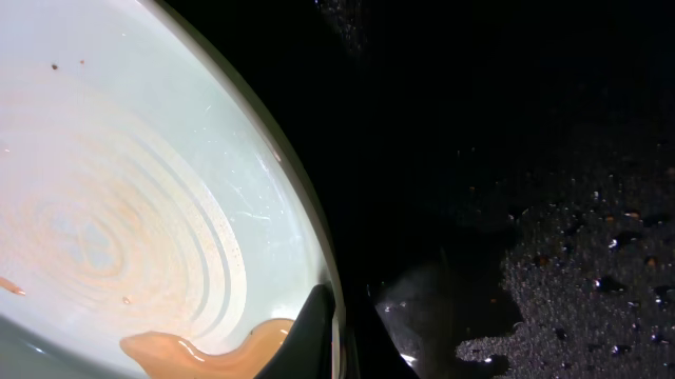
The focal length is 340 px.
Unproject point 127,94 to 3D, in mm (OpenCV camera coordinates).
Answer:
(-51, -23, 83)

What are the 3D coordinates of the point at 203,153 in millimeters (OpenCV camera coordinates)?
(-33, -9, 87)

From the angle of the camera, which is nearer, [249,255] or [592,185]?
[592,185]

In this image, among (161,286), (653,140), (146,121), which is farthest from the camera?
(161,286)

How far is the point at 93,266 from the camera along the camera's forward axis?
120 millimetres

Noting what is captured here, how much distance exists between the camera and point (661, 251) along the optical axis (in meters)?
0.074

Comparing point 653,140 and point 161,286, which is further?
point 161,286

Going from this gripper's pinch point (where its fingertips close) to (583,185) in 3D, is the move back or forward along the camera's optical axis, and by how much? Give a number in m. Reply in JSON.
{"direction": "back", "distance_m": 0.023}

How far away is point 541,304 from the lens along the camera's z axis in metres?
0.089

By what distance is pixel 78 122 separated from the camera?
3.57 inches

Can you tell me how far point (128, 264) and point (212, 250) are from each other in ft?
0.119

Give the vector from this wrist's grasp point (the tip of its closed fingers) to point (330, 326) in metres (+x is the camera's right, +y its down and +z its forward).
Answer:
(-0.001, -0.005, -0.022)

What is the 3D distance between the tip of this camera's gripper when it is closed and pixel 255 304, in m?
0.030

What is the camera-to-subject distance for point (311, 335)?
0.066 meters

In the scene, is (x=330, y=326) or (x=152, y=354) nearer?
(x=330, y=326)

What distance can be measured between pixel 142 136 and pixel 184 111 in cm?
1.6

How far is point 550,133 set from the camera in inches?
2.68

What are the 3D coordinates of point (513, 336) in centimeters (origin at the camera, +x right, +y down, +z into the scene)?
(5.1, 4.2, 9.6)

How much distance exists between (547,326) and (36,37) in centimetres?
14.9

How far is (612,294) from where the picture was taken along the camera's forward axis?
8.3 cm

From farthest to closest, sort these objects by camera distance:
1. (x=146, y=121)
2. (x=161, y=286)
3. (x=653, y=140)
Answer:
(x=161, y=286) > (x=146, y=121) > (x=653, y=140)

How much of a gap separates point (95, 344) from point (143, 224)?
0.082 m

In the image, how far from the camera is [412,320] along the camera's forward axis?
0.100 meters

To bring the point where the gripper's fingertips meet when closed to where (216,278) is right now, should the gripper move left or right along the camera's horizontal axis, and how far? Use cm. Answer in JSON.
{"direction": "left", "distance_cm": 3.7}

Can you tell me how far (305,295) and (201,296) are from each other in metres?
0.038

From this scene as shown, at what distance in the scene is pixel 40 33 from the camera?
0.080m

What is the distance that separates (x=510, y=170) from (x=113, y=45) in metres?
0.093
